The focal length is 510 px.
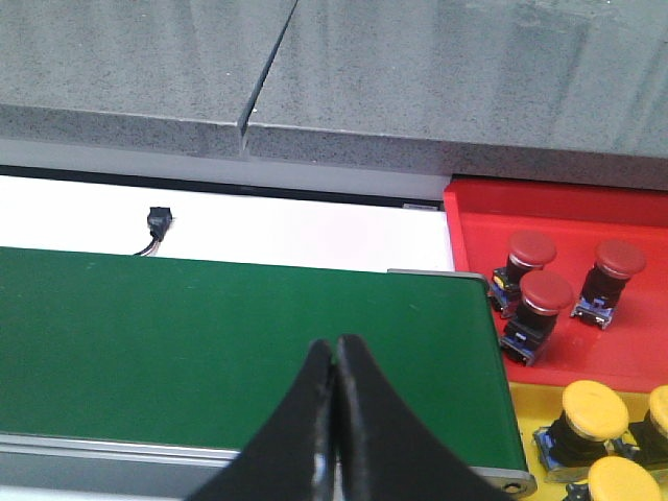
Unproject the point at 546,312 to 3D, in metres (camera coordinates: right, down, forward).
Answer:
(0.159, 0.055, 0.381)

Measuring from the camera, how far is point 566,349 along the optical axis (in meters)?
0.435

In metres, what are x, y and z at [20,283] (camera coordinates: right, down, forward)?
(-0.226, 0.033, 0.378)

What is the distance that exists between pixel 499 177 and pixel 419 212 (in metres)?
0.092

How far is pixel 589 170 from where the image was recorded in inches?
20.33

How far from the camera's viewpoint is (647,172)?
1.683ft

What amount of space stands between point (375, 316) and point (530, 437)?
145 millimetres

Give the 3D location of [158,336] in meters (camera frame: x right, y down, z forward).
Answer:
(-0.116, 0.066, 0.348)

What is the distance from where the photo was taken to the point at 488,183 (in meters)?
0.548

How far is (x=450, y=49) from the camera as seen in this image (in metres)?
0.684

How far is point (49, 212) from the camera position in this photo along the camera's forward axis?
54.6 centimetres

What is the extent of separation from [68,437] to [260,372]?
0.372 ft

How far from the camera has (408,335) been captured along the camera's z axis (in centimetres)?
35.8

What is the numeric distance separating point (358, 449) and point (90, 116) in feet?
1.735

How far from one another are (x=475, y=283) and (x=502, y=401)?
0.099m

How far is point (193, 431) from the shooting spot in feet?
0.985

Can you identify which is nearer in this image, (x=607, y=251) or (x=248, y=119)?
(x=607, y=251)

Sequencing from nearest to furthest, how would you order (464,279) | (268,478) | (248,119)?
(268,478), (464,279), (248,119)

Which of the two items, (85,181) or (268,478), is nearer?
(268,478)

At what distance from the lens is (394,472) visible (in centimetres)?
6.6

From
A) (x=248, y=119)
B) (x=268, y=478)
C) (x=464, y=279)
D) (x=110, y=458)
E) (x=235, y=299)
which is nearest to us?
(x=268, y=478)

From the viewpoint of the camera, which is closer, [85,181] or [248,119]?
[248,119]

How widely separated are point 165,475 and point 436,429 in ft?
0.538
